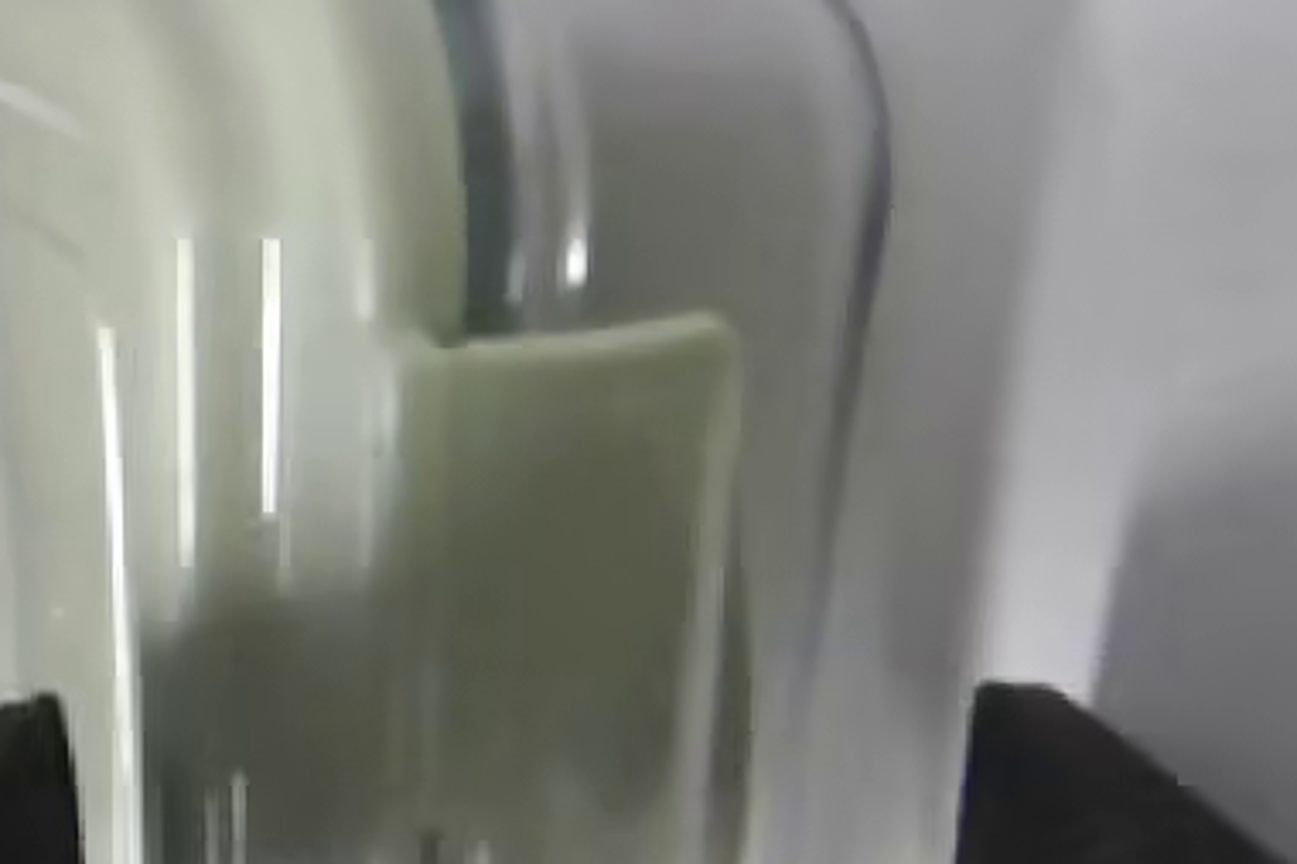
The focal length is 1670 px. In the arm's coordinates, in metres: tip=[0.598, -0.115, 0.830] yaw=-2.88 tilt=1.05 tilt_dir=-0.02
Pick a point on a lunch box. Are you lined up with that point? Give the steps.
Lunch box: pixel (356, 551)
Spot straight below the gripper: (513, 802)
Offset right in the image ≈ 0.009 m (measured parallel to the ground, though from here the point appears left of the landing spot)
Offset up in the image ≈ 0.023 m
Image right, in the arm's axes = (cos(yaw), sin(yaw)) = (cos(-2.88), sin(-2.88)) = (-0.966, -0.259)
Image up, in the arm's axes = (-sin(yaw), cos(yaw)) = (0.259, -0.966)
Move = offset right × image right + offset up × image up = 0.009 × (-0.966, -0.259) + 0.023 × (0.259, -0.966) = (-0.003, -0.025) m
Target = tip + move = (0.598, -0.115) + (-0.003, -0.025) = (0.595, -0.140) m
Distance to move = √((-0.003)² + (-0.025)²) = 0.025 m
Lined up (within 0.02 m)? 0.025 ≥ 0.02, so no
